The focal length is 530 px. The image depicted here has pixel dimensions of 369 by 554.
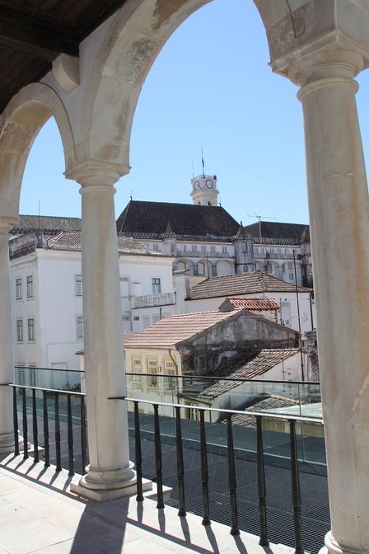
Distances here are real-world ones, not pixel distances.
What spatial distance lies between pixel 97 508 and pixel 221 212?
57.8m

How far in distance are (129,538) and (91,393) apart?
3.57ft

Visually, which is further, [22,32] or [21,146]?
[21,146]

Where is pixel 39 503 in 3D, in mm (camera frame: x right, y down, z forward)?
(-953, 1490, 3510)

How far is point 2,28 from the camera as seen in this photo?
3.56m

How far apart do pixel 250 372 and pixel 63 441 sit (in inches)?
327

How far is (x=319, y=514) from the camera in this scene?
3696 mm

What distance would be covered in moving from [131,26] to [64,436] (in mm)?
4470

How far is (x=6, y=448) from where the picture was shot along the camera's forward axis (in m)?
4.94

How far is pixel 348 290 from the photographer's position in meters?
2.11

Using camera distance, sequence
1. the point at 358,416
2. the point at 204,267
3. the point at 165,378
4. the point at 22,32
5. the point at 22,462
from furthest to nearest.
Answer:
the point at 204,267, the point at 165,378, the point at 22,462, the point at 22,32, the point at 358,416

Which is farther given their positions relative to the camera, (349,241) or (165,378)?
(165,378)

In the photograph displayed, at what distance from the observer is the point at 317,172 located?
2.22m

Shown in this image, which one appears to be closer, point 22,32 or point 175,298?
point 22,32

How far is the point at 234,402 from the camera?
566cm

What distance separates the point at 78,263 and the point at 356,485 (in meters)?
24.3

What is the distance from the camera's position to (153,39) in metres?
3.59

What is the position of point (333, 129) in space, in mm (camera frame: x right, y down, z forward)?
(609, -603, 2194)

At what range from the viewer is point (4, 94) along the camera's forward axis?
479cm

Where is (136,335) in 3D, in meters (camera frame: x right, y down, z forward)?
(-1.56, 1.90, 17.24)

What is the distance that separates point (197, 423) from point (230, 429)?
2.48 m

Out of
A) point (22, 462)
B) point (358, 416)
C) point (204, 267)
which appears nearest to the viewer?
point (358, 416)

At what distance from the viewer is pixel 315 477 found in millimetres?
4353
